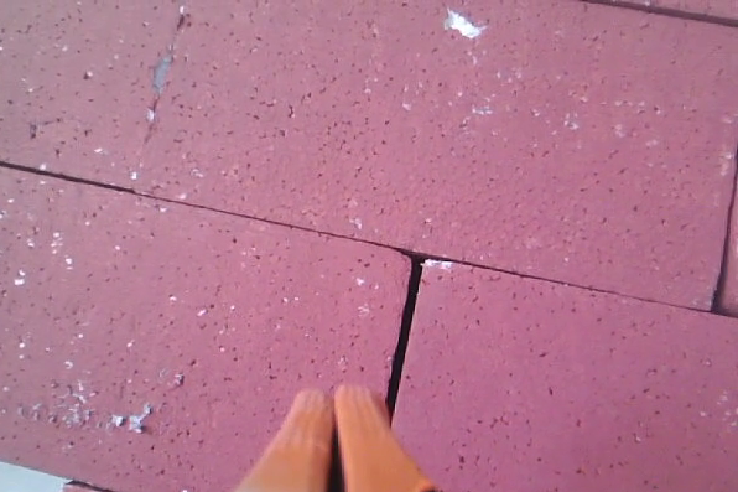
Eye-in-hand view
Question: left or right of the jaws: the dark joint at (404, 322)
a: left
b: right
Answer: b

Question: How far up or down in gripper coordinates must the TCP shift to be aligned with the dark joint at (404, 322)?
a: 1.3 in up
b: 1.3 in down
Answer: b

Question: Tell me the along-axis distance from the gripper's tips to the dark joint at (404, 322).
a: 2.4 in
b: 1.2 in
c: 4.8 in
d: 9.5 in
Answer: c

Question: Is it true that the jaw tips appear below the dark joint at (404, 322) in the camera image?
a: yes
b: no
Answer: a

